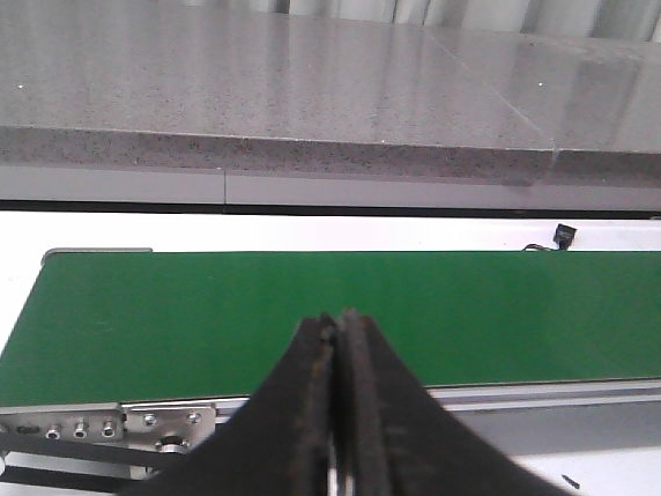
1. Point (192, 476) and point (351, 439): which one is nearer to the camera?
point (192, 476)
2. Is point (4, 416) less than 0.6 m away from where the picture was taken? Yes or no?
yes
3. Point (166, 323) is how far from point (604, 155)? Give it in m. Number only.
0.537
4. Is point (166, 323) in front of point (604, 155), as seen from the camera? Yes or no?
yes
5. How far away from the viewer does point (435, 427) sit? Give it in m. Number only.
0.076
6. Camera distance of point (411, 117)? Give it in m. Number only.
0.693
